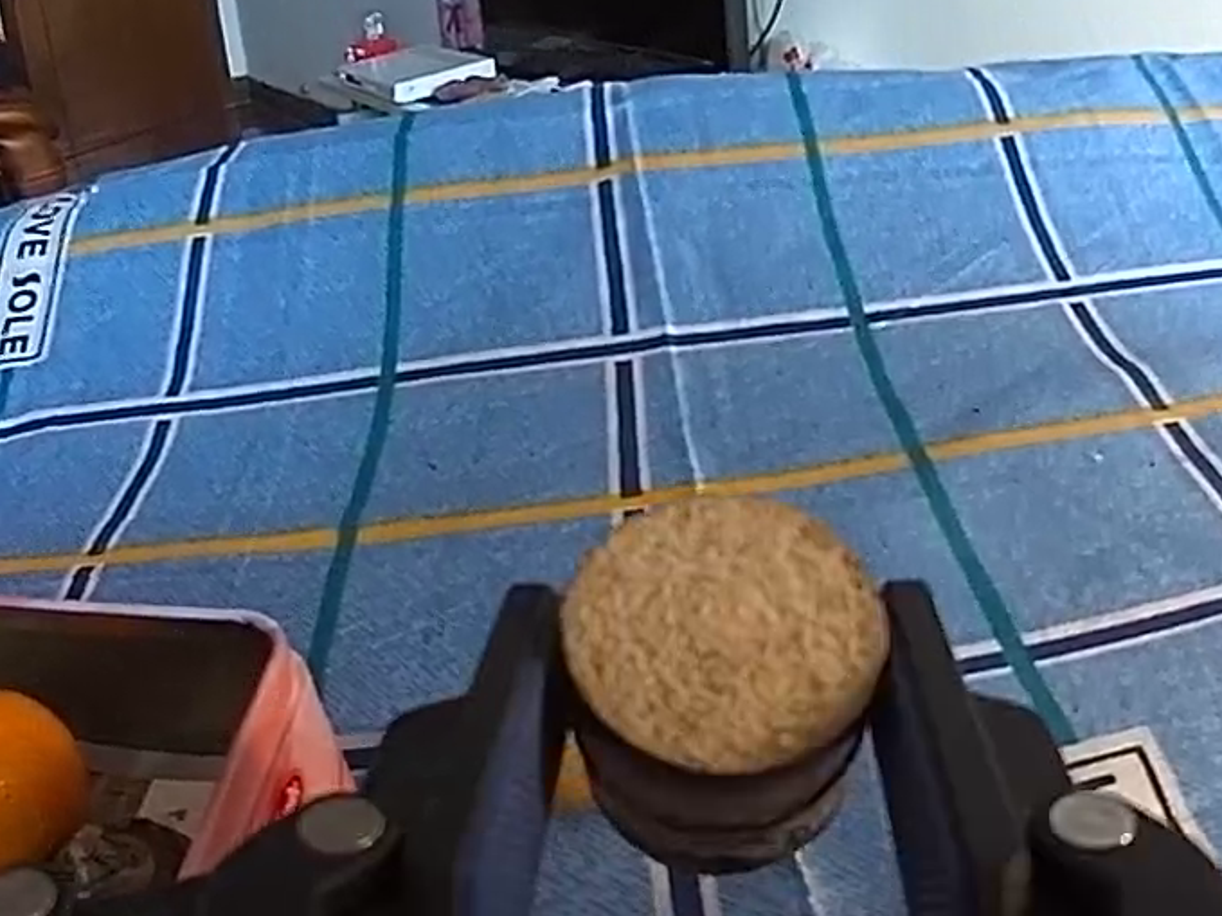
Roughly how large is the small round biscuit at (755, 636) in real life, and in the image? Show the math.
True span ~ 3.2 cm
Edge pixels: (562, 636), (886, 636)
Span in pixels = 886 - 562 = 324 px
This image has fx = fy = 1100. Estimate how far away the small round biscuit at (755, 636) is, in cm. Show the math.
Distance from the camera = focal length * true span / span in pixels = 1100 * 3.2 / 324 = 10.9 cm
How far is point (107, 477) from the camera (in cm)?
31.0
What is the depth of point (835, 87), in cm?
42.7
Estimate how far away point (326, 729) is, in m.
0.187
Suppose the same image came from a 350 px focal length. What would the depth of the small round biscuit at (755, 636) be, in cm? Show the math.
Distance from the camera = focal length * true span / span in pixels = 350 * 3.2 / 324 = 3.5 cm
